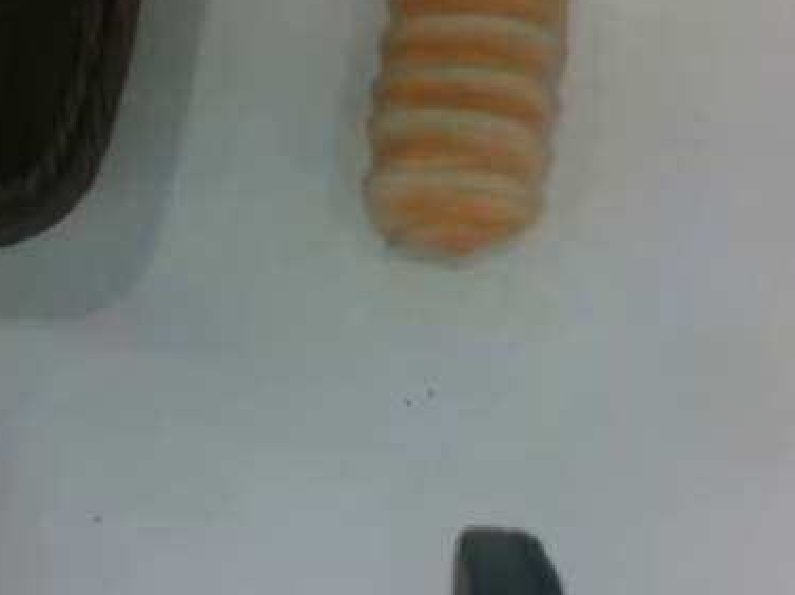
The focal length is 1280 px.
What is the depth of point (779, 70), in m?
0.464
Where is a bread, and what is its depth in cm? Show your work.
Pixel: (469, 60)
Edges: (379, 45), (564, 68)
Span in pixels = sqrt((564 - 379)^2 + (68 - 45)^2) = 186 px
Real span ≈ 6.3 cm
Depth = focal length * real span / span in pixels = 1280 * 6.3 / 186 = 43.4 cm
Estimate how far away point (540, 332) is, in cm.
44.3
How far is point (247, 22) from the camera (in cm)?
48.2
